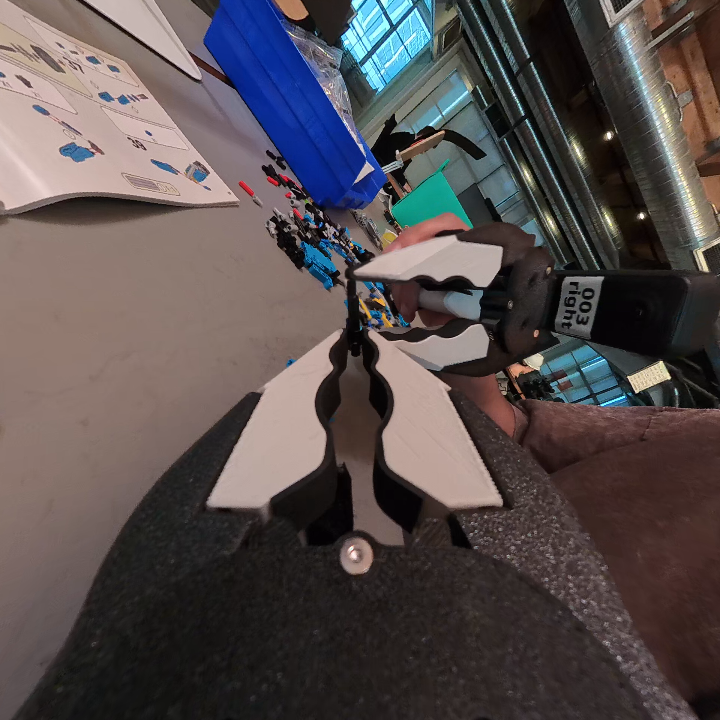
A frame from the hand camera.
Of the surface at (127, 228) and the blue storage bin at (280, 97), the camera is closer to the surface at (127, 228).
The surface at (119, 396) lies at roughly thirteen centimetres from the camera.
The distance from the camera to the ribbed metal ventilation duct at (639, 128) is two hundred sixty-seven centimetres.
The surface at (548, 315) has a depth from the camera of twenty-two centimetres.
Between the blue storage bin at (280, 97) and the surface at (274, 399), the distance is fifty-two centimetres.
The surface at (274, 399) is at a depth of nine centimetres.
The distance from the camera to the surface at (385, 446) comes out to eight centimetres.
